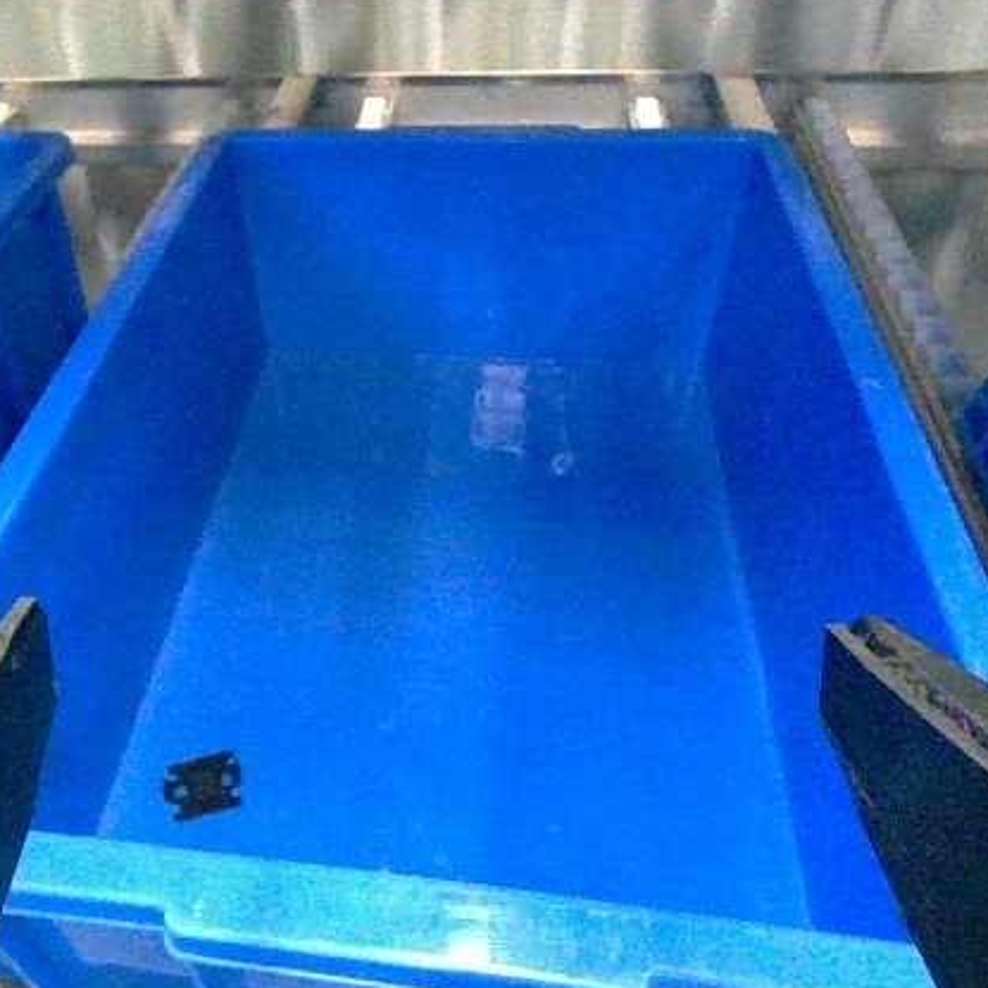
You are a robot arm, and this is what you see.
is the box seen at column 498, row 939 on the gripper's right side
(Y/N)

Y.

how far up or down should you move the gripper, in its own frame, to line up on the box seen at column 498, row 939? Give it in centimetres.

down: 14.7

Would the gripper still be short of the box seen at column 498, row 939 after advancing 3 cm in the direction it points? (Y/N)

Y.

